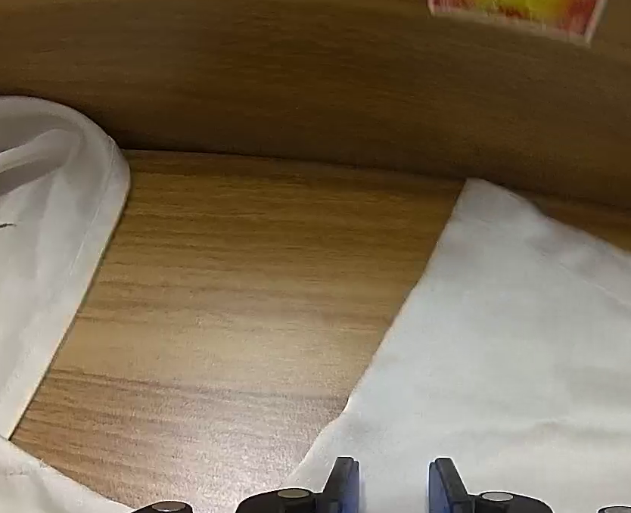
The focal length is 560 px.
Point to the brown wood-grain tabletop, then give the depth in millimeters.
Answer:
[250, 291], 213 millimeters

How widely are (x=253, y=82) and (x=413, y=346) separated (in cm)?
12.7

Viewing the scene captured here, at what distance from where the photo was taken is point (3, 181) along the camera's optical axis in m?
0.24

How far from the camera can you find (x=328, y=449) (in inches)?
6.67

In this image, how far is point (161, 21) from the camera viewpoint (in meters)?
0.21

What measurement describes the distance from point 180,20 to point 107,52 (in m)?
0.04

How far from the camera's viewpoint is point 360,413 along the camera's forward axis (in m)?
0.18

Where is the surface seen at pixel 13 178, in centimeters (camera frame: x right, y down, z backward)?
(-14.1, -3.9, -23.6)

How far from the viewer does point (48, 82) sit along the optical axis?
0.788ft

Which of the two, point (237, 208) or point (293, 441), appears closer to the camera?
point (293, 441)

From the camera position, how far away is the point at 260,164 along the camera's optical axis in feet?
0.84

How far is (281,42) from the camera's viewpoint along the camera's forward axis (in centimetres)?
21.6

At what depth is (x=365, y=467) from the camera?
0.16 m

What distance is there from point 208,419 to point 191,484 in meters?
0.02

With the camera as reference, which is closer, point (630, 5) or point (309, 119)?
point (630, 5)

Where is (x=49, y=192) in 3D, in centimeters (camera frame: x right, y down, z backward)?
(-12.1, -3.1, -23.7)

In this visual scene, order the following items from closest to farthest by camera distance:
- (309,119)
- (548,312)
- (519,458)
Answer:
1. (519,458)
2. (548,312)
3. (309,119)

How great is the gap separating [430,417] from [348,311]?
0.05 meters
